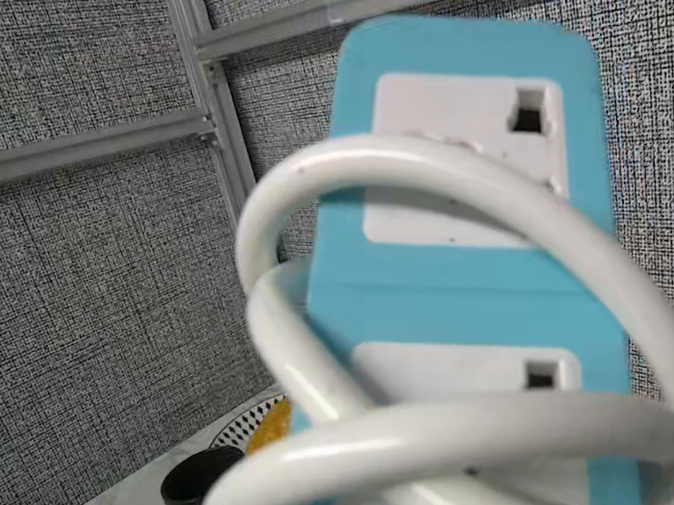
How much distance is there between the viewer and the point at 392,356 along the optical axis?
0.273ft

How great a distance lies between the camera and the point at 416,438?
0.222ft

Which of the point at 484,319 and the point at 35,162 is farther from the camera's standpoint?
the point at 35,162

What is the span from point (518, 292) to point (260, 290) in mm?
38

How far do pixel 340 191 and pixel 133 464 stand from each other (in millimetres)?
952

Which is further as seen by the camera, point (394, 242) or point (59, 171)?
point (59, 171)

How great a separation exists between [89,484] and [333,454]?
947 millimetres

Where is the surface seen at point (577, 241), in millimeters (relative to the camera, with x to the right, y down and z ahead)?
(35, -2, 80)

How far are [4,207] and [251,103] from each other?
34.4 centimetres

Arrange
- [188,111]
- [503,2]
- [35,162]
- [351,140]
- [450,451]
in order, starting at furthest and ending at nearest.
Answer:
1. [188,111]
2. [35,162]
3. [503,2]
4. [351,140]
5. [450,451]

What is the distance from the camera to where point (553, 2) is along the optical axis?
0.53 metres

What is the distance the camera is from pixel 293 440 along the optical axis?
7.5 cm

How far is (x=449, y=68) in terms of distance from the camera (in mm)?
102

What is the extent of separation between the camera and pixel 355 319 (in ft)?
0.28

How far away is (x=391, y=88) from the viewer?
10.1 centimetres

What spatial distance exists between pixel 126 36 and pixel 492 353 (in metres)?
0.94

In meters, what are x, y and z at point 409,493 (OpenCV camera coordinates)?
(0.009, 0.027, 0.069)

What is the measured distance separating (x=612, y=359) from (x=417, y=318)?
0.03m

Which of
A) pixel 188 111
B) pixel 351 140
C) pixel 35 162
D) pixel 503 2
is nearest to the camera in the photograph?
pixel 351 140

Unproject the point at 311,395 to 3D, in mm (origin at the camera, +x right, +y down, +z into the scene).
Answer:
(-3, 17, 77)

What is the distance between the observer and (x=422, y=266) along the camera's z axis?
3.47 inches

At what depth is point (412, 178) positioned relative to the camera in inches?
3.42

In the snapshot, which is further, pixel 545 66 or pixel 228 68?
pixel 228 68
